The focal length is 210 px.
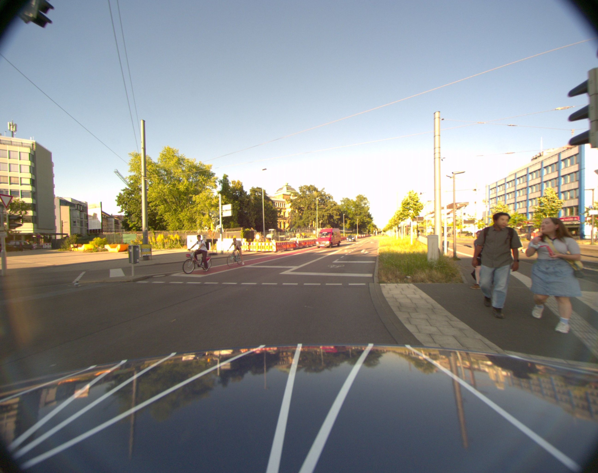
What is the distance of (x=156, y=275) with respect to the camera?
33.0 feet

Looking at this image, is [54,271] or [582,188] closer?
[54,271]

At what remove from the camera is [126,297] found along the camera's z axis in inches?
245

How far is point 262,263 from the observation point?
1373 centimetres

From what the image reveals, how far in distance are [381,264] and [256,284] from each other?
600 cm

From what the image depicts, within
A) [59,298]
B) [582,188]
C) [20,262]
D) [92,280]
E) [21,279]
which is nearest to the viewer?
[59,298]

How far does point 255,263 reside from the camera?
44.8ft

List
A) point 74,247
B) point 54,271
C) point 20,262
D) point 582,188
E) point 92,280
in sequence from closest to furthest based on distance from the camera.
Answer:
point 92,280, point 54,271, point 20,262, point 74,247, point 582,188

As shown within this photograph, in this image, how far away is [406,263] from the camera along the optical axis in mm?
8012

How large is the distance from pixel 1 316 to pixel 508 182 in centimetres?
9233

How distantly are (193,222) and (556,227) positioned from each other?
5339 cm

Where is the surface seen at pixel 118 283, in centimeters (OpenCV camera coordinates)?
(-683, 167, 788)

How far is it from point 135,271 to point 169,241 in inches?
757

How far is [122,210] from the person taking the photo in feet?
167

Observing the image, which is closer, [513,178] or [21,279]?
[21,279]

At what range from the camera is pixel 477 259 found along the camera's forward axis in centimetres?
393

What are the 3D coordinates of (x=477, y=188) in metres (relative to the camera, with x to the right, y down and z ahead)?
(10.96, -3.11, 12.99)

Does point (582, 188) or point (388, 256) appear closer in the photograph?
point (388, 256)

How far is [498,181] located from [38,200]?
5285 inches

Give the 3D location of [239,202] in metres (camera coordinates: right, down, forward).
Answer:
(-16.68, -10.00, 57.68)

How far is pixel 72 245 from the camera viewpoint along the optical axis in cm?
3207

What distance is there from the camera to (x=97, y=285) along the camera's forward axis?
7859mm

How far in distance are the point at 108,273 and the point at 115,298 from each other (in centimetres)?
711
